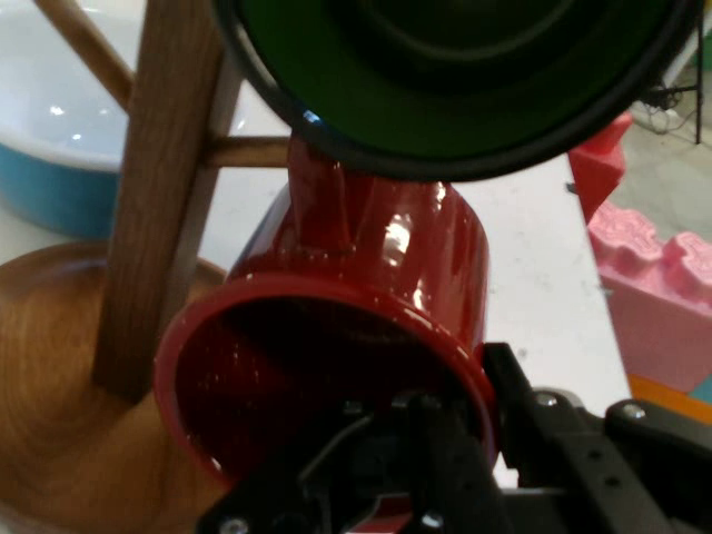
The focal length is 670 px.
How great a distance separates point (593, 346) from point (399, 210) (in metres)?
0.30

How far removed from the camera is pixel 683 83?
104.31 inches

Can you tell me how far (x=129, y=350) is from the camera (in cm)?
25.6

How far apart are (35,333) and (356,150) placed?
0.677 feet

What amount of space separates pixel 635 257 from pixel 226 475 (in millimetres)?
889

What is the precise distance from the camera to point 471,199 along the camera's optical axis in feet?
1.67

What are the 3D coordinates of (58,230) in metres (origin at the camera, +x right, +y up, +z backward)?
(-0.153, 0.018, -0.349)

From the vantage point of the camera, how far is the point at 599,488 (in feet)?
0.34

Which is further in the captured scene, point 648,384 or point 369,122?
point 648,384

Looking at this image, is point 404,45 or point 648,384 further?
point 648,384

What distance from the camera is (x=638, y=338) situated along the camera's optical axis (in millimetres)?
1024

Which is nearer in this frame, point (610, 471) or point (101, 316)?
point (610, 471)

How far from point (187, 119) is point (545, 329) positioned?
0.30 metres

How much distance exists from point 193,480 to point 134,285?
8.3cm

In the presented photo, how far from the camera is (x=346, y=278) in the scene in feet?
0.48

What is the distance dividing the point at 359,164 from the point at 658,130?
8.354 ft

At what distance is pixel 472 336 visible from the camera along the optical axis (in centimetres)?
16.2

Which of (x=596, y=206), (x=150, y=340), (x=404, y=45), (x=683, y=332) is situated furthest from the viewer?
(x=683, y=332)

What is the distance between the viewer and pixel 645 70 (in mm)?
123

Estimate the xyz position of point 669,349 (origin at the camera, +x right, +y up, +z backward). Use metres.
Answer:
(0.473, -0.127, -1.030)

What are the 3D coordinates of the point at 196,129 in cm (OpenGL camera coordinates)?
(-4.5, 3.8, -19.0)

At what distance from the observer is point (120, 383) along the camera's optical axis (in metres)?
0.27

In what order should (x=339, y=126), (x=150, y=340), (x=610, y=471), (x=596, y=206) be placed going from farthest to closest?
(x=596, y=206), (x=150, y=340), (x=339, y=126), (x=610, y=471)
